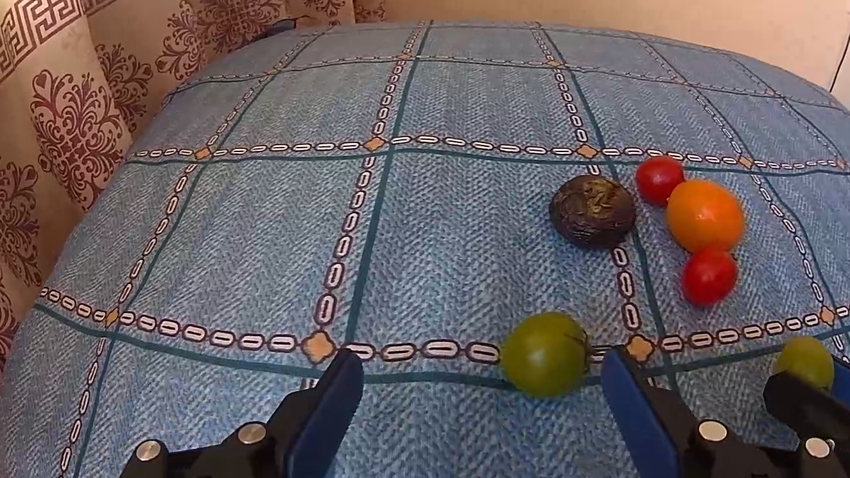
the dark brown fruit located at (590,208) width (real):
37mm.
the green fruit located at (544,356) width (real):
28mm.
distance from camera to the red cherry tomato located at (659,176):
190mm.
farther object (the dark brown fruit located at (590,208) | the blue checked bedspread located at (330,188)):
The blue checked bedspread.
